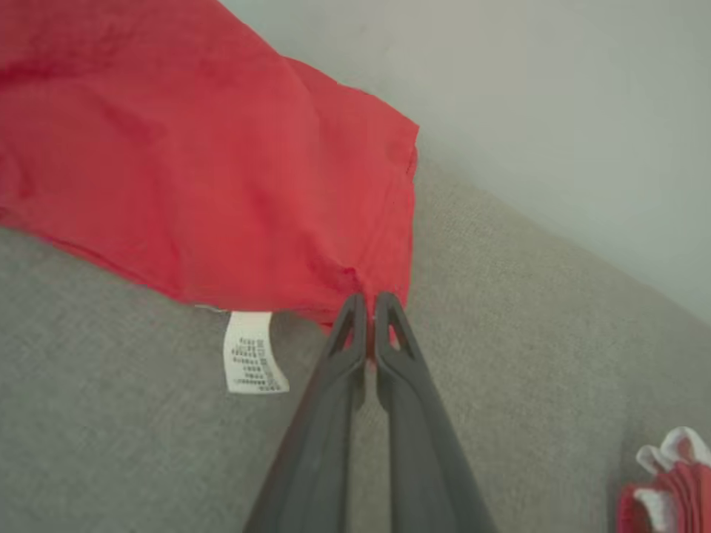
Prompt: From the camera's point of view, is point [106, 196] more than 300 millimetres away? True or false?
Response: false

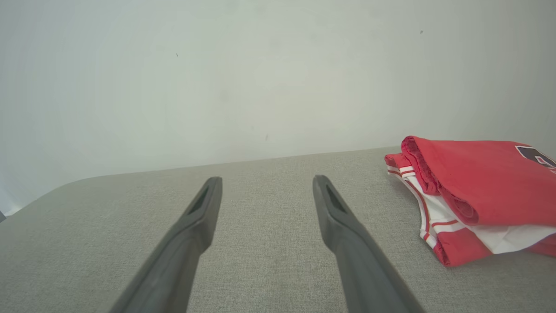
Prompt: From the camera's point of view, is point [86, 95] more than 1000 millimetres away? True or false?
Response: false

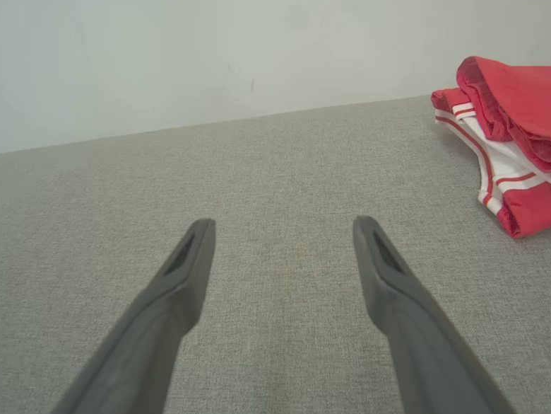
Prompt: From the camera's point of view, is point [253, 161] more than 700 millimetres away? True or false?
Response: false

